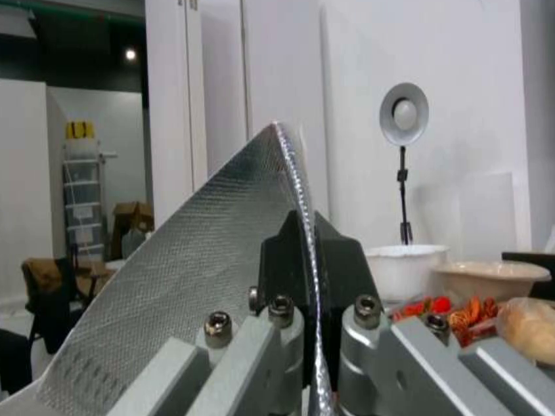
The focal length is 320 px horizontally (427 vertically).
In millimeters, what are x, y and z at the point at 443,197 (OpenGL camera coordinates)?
(545, 24, -1039)

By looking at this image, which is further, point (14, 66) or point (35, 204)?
point (14, 66)

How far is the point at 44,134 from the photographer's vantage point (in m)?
2.903

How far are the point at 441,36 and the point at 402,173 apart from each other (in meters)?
0.358

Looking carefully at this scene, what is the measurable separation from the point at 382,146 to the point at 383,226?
0.791 feet

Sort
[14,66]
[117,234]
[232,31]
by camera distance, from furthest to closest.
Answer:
[14,66]
[117,234]
[232,31]

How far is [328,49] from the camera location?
1.607 meters

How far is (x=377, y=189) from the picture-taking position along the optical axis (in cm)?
132.5

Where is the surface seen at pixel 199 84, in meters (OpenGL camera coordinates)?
(-0.292, 0.347, -1.205)

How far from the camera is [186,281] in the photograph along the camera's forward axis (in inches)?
6.77

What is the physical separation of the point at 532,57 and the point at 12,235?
3.553 m

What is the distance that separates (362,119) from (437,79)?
38.2 cm

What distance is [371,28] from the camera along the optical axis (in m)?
1.324

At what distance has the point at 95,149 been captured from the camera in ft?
11.311

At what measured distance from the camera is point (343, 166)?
1.533 metres

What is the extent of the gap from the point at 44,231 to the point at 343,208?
275.3 cm

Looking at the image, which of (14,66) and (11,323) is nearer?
(11,323)

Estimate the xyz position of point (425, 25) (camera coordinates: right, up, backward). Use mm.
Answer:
(504, 467, -1089)

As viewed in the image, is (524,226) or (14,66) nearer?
(524,226)

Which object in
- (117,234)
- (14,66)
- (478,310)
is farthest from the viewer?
(14,66)

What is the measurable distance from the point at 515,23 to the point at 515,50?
5.3cm

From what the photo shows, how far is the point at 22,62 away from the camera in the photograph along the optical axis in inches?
176.20

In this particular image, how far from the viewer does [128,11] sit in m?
3.603
